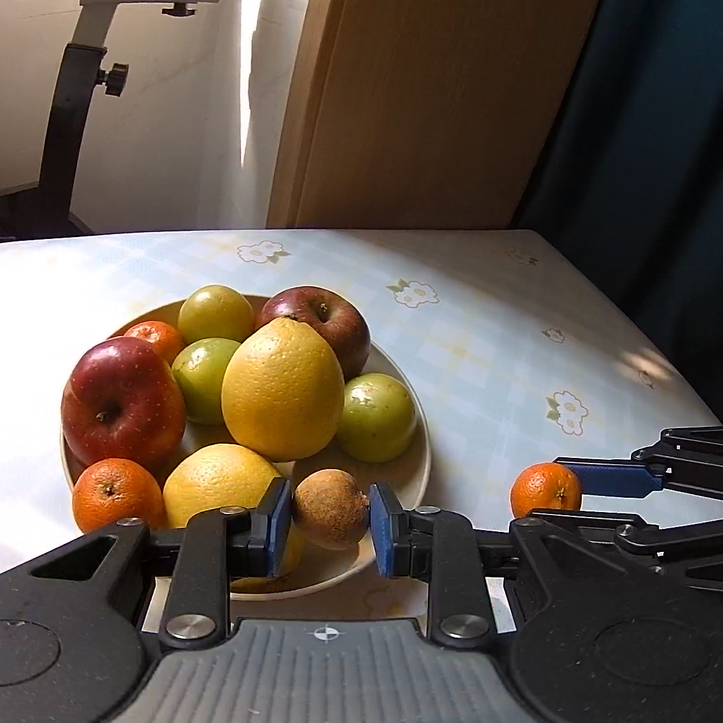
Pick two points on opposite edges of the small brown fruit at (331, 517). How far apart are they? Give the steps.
Real span ≈ 2.7 cm
Opposite edges: (331, 468), (331, 550)
Span in the image = 550 - 468 = 82 px
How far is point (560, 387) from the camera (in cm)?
34.3
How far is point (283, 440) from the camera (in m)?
0.191
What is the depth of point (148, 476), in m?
0.171
